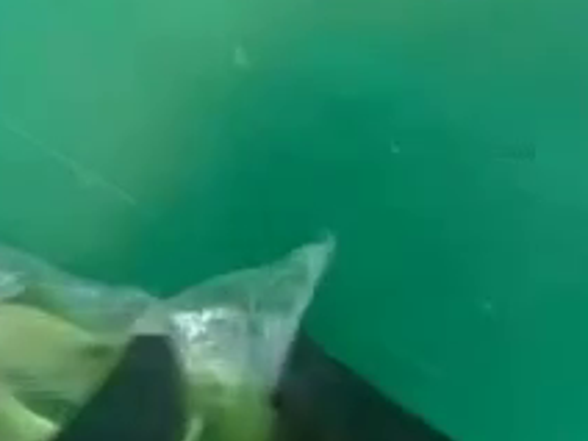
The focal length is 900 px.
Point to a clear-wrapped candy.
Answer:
(9,373)

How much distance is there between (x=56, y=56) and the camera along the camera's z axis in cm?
10.5

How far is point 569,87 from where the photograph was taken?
10.8 centimetres

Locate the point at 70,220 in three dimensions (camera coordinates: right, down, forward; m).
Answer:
(-0.027, 0.000, 0.107)

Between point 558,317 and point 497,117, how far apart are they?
0.024 m

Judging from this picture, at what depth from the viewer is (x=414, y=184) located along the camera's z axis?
10.8 centimetres

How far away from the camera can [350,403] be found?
8.7cm

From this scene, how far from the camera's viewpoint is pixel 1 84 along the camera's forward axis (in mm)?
105

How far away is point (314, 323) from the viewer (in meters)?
0.109

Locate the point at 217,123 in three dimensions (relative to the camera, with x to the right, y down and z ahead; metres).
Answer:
(-0.009, -0.011, 0.106)

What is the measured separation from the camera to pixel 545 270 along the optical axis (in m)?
0.110

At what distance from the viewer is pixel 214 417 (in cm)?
9.7

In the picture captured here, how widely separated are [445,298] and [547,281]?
11mm

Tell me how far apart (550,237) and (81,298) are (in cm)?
5.4

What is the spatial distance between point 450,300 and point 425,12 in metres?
0.033
